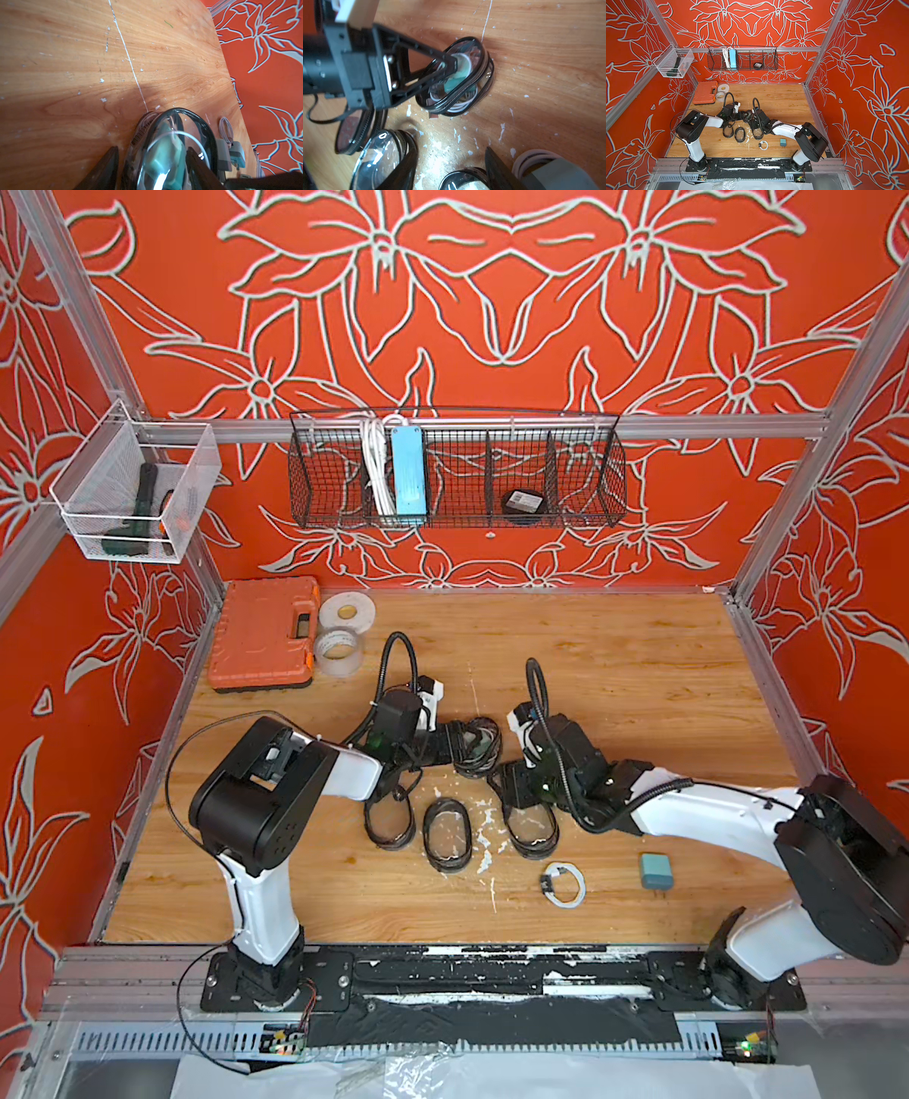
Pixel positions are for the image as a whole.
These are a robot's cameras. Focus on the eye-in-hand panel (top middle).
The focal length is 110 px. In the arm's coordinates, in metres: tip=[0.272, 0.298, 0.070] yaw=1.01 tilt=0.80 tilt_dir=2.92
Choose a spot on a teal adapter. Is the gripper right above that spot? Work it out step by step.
Teal adapter: at (455, 78)
Spot straight below the gripper: (464, 143)
Offset right in the image ~ -0.001 m
Offset up in the image ~ 0.075 m
Image right, in the arm's axes = (cos(yaw), sin(yaw)) = (cos(1.01), sin(1.01)) = (0.532, 0.847)
Image up, in the arm's axes = (-sin(yaw), cos(yaw)) = (-0.847, 0.532)
Move = offset right * image right + offset up * image up = -0.001 * (0.532, 0.847) + 0.075 * (-0.847, 0.532) = (-0.064, 0.039) m
Goal = tip + move = (0.272, 0.298) + (-0.064, 0.039) = (0.208, 0.337) m
Length of the move = sqrt((-0.064)**2 + 0.039**2) = 0.075 m
Lined up (within 0.02 m)? 0.075 >= 0.02, so no
